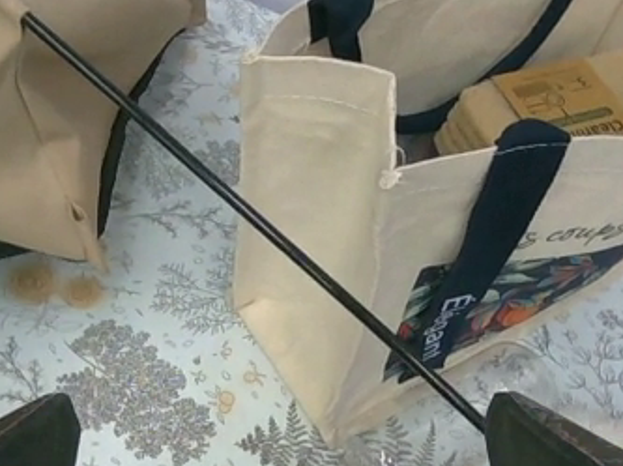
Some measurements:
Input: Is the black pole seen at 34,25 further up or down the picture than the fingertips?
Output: up
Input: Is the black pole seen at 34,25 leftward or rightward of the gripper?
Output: left
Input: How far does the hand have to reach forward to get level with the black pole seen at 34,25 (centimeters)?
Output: 24.0
